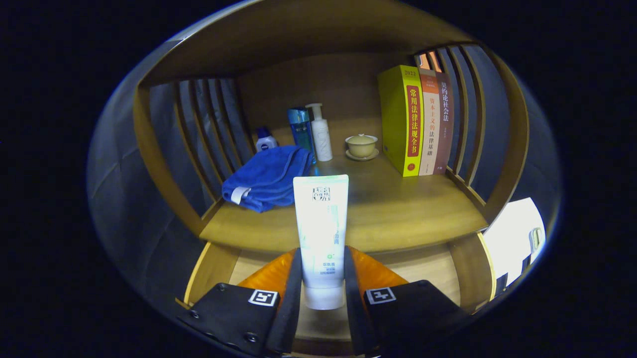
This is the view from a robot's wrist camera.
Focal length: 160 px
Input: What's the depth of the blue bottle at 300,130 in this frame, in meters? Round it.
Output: Its depth is about 0.41m.
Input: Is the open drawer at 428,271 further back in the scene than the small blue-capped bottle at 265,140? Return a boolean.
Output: false
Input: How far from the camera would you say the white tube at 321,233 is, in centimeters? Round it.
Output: I'd estimate 12cm.
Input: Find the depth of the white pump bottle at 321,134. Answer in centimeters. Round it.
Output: 44cm from the camera.
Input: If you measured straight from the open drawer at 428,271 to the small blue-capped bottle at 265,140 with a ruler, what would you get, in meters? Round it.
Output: ~0.57m
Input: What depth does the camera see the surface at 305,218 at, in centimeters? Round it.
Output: That's 12cm.
